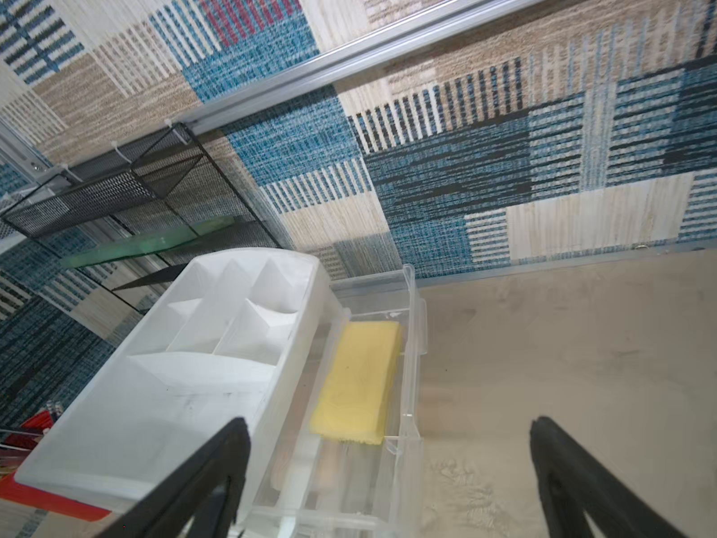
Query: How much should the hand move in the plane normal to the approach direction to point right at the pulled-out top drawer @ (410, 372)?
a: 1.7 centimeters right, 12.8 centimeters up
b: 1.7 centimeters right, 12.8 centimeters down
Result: b: 1.7 centimeters right, 12.8 centimeters down
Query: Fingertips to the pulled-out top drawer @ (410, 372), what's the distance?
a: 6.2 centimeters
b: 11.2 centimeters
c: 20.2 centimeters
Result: c: 20.2 centimeters
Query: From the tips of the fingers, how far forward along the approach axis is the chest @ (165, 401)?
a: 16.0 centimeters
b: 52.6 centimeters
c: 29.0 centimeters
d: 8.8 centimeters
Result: a: 16.0 centimeters
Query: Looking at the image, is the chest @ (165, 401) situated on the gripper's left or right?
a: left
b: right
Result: a: left
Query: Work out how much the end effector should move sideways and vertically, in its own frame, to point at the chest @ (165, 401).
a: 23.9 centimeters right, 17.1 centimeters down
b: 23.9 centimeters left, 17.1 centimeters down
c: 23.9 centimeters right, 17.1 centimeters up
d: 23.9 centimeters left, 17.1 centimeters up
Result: b: 23.9 centimeters left, 17.1 centimeters down
